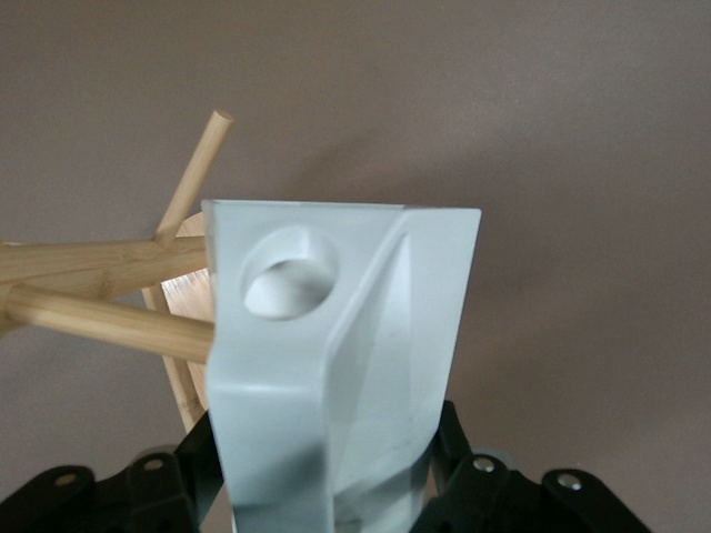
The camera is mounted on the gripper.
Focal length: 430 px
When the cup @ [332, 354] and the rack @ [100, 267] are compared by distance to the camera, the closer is the cup.
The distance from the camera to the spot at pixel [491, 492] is 10.0 cm.
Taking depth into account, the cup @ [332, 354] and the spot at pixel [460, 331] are 32.0 cm apart.
